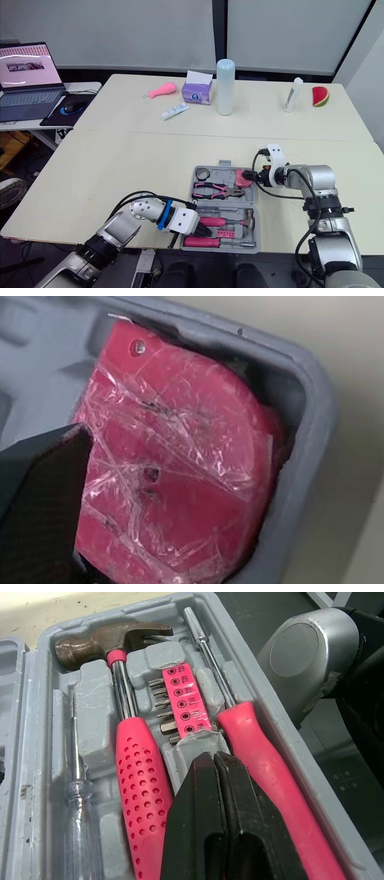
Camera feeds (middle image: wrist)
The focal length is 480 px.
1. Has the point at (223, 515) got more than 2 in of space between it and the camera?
Yes
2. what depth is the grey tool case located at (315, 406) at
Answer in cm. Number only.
9.7
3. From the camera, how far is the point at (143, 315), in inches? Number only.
4.8
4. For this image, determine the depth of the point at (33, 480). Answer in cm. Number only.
7.2
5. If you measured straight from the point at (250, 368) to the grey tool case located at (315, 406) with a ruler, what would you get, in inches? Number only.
0.8
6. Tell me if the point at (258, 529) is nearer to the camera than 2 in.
No
